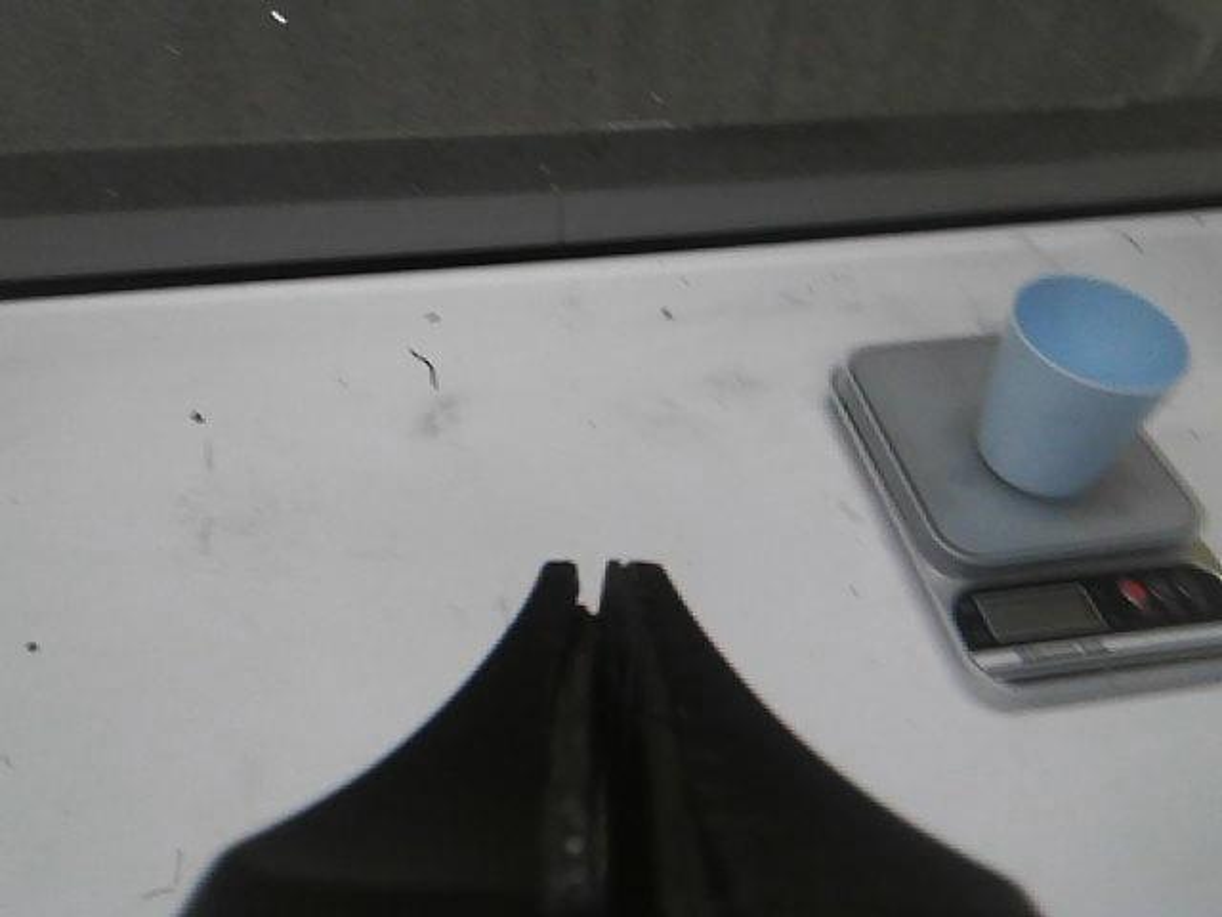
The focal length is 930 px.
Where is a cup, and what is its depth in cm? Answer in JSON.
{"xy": [1089, 358], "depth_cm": 45.2}
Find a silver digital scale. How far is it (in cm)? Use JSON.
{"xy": [1083, 597], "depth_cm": 43.4}
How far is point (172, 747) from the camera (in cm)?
38.3
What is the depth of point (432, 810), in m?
0.06
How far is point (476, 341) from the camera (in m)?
0.57
